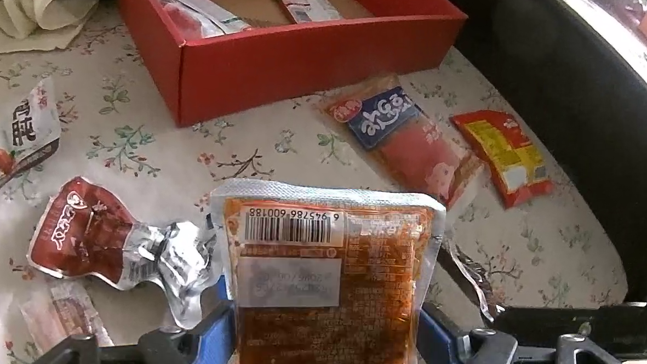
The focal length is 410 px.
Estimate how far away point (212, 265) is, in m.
0.21
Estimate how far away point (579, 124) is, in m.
0.34
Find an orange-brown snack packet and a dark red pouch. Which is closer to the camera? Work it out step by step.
Orange-brown snack packet: at (329, 289), depth ≈ 13.7 cm
Dark red pouch: at (87, 239), depth ≈ 18.6 cm
Comparison: 13.7 < 18.6
Closer: orange-brown snack packet
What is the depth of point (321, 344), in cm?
13.7
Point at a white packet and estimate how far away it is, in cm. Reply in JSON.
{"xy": [22, 136], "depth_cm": 20.3}
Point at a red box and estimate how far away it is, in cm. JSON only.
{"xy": [313, 52], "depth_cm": 27.1}
